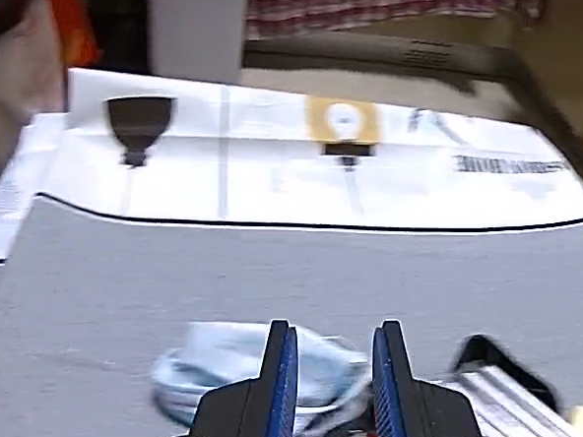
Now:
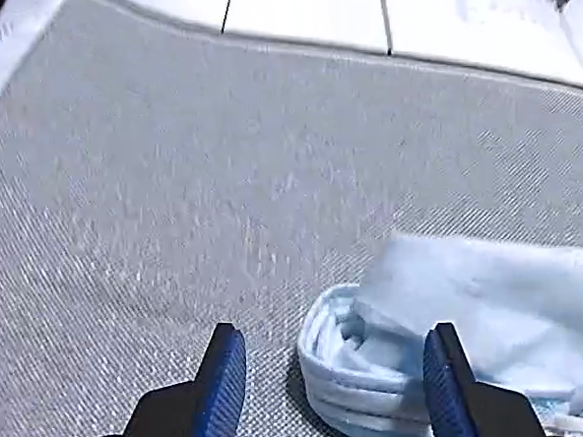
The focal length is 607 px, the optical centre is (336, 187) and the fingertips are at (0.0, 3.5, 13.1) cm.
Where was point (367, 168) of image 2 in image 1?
[201, 293]
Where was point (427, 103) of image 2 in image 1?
[242, 252]
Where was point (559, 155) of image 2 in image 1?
[322, 275]
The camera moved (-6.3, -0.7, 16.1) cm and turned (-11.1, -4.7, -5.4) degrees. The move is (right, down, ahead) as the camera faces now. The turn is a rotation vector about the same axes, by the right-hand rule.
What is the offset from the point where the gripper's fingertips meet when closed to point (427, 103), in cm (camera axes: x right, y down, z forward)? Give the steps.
In image 1: (242, 252)
Lens distortion: small
Corrected for the turn = (242, 252) rotated by (11.1, 4.7, 5.4) degrees = (292, 127)
Disparity in x = 292 − 427 = -135 px
Pixels from centre = 292 − 336 = -44 px
Depth = (focal length × move right − pixels from centre × move ahead) / disparity = (607 × (-6.3) − (-44) × 16.1) / (-135) = (-3824.1 − (-708.4)) / (-135) = -3115.7 / (-135) = 23.1 cm
Right of the camera = (x − centre x) × depth / focal length = (427 − 336) × 23.1 / 607 = 3.5 cm
Down from the camera = (y − centre y) × depth / focal length = (103 − 187) × 23.1 / 607 = -3.2 cm
Offset = (right, down, depth) − fingertips = (3.5, -3.2, 23.1) − (0.0, 3.5, 13.1) = (3.5, -6.7, 10.0) cm
Between the fingers? no
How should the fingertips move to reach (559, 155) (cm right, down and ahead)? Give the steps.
In image 1: (322, 275)
Lens distortion: small
Corrected for the turn = (322, 275) rotated by (11.1, 4.7, 5.4) degrees = (369, 158)
Disparity in x = 369 − 559 = -190 px
Pixels from centre = 369 − 336 = 33 px
Depth = (focal length × move right − pixels from centre × move ahead) / disparity = (607 × (-6.3) − 33 × 16.1) / (-190) = (-3824.1 − 531.3) / (-190) = -4355.4 / (-190) = 22.9 cm
Right of the camera ≈ 8.8 cm
Down from the camera ≈ -1.3 cm
Offset = (right, down, depth) − fingertips = (8.8, -1.3, 22.9) − (0.0, 3.5, 13.1) = (8.8, -4.8, 9.8) cm
Between the fingers? no
